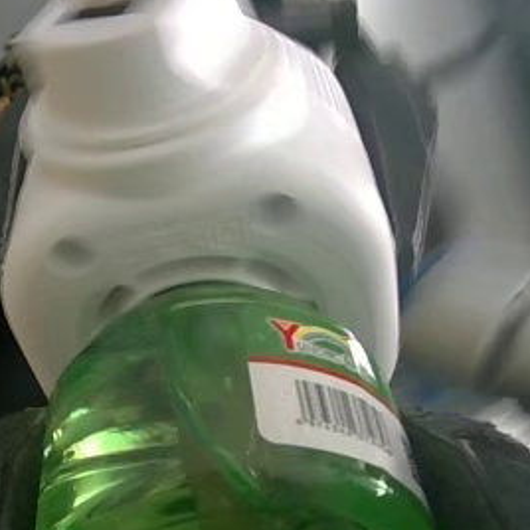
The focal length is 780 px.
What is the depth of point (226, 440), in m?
0.072
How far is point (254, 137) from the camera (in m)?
0.086
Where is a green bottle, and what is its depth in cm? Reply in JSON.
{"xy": [236, 523], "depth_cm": 7.1}
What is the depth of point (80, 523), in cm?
6.9
